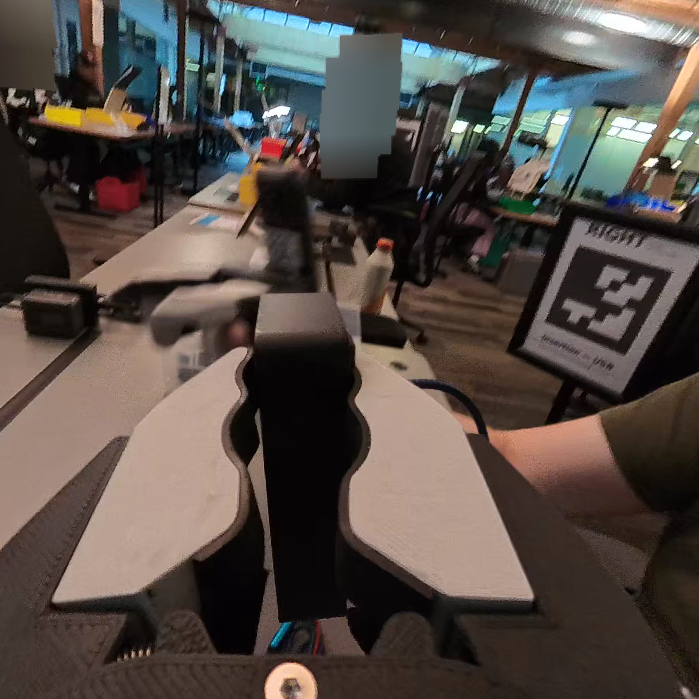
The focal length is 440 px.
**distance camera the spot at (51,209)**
3854 millimetres.

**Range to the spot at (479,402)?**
2325 millimetres.

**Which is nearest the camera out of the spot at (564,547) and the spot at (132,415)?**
The spot at (564,547).

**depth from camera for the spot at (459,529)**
73 millimetres.

